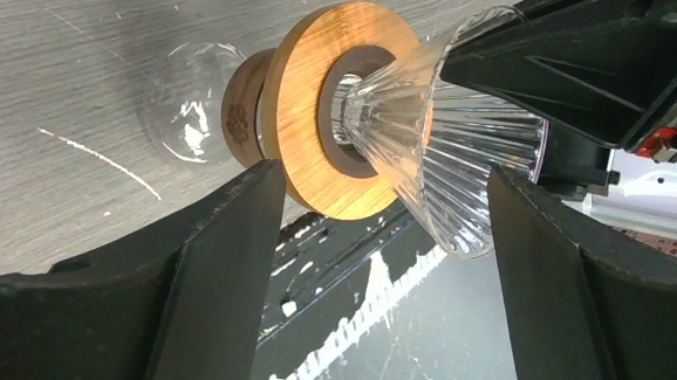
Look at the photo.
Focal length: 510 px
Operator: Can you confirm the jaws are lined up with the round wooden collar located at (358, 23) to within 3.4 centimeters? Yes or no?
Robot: yes
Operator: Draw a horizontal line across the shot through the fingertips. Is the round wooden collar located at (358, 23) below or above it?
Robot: above
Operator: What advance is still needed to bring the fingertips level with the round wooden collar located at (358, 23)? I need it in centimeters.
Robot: 9 centimeters
